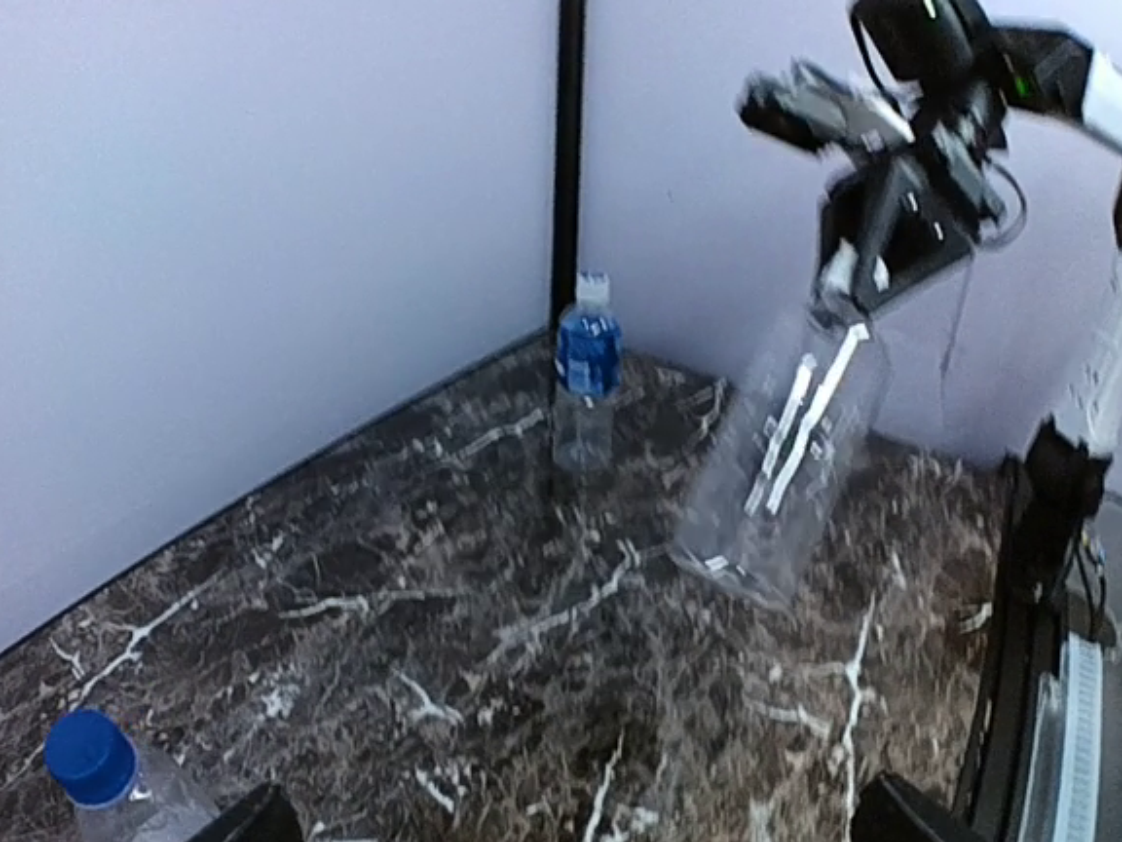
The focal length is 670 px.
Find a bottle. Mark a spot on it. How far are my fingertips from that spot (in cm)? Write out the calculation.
Where the fingertips would meet: at (579, 822), depth ≈ 9.2 cm
Bottle: at (591, 340), depth ≈ 62.9 cm
Ahead = object depth − fingertip depth = 62.9 − 9.2 = 53.7 cm
Right of the fingertips ≈ 2.4 cm
Down from the fingertips ≈ -17.5 cm
Total distance = √(ahead² + right² + down²) = √(53.7² + 2.4² + (-17.5)²) = 56.5 cm
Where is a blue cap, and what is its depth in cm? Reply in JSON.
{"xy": [88, 755], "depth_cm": 16.4}
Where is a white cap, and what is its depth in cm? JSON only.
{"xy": [591, 283], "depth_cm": 61.6}
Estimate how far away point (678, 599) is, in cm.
55.9
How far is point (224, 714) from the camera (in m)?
0.44
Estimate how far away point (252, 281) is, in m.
0.61
